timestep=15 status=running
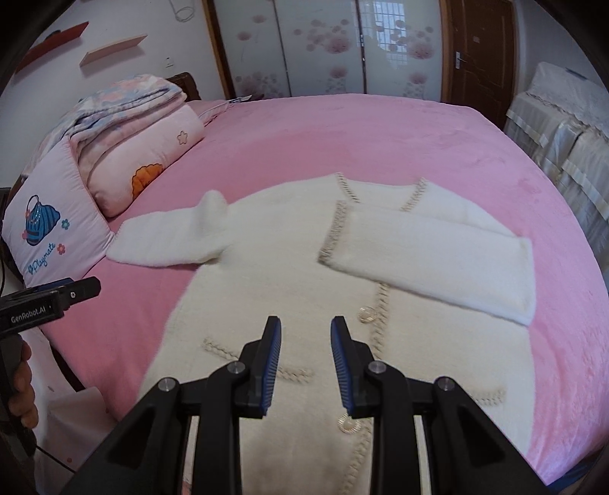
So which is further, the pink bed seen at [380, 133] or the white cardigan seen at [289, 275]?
It's the pink bed.
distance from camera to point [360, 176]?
511 mm, roughly.
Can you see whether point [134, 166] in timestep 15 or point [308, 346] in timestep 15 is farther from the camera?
Point [134, 166] in timestep 15 is the farther one.
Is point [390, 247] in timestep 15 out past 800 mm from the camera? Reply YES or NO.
NO.
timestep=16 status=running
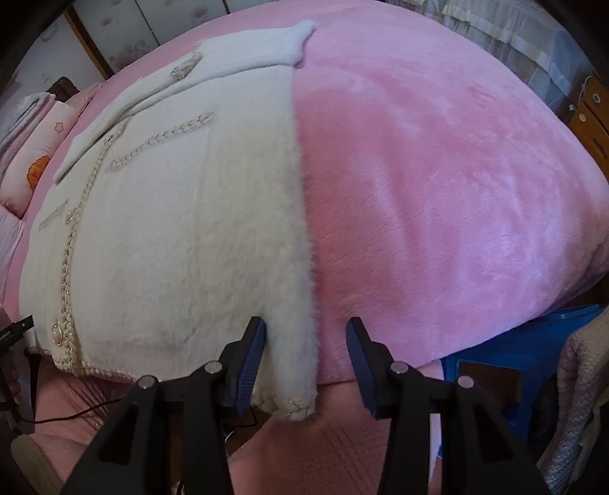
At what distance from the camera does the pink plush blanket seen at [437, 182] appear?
I'd estimate 119 mm.
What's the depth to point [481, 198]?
Around 113 mm.
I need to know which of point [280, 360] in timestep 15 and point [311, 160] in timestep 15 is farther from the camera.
That's point [311, 160] in timestep 15.
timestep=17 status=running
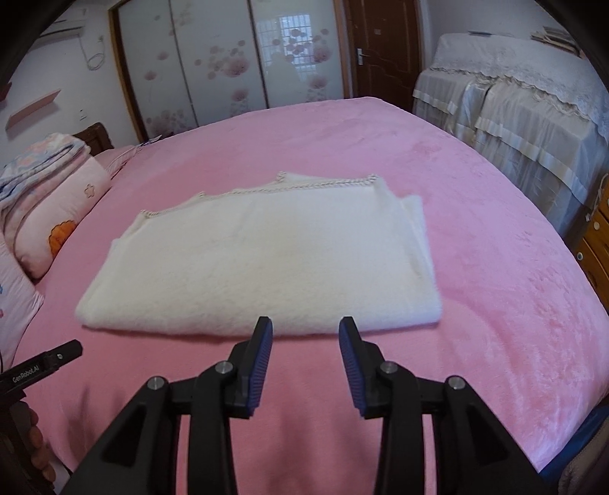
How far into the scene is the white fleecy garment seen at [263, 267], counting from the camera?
The depth is 308 mm.
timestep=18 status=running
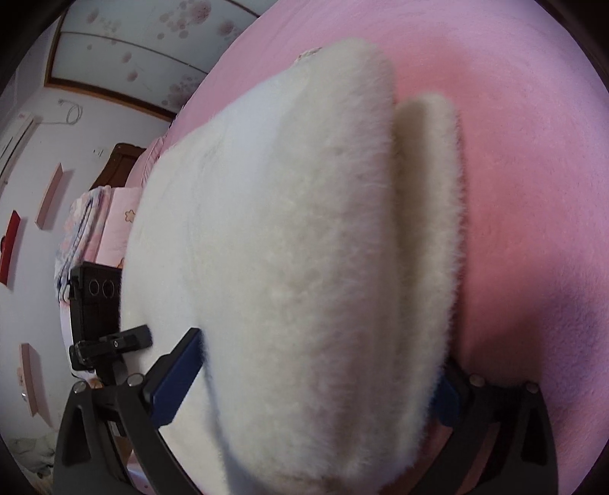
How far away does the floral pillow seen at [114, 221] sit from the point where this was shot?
About 806 mm from the camera.
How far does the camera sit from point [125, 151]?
I'd estimate 1335 mm.
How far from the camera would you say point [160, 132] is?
Its depth is about 1746 mm.
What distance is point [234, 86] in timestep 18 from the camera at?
Roughly 314 mm from the viewpoint.
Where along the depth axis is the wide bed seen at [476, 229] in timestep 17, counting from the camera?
Estimated at 306 mm.
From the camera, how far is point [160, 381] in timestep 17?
Roughly 65 mm from the viewpoint.
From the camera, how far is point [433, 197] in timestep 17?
It's 373 mm away.
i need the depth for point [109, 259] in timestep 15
It's 456 mm away.
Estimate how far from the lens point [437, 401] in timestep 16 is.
Approximately 60 mm.
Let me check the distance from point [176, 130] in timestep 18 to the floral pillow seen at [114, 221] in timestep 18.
They're about 570 mm apart.
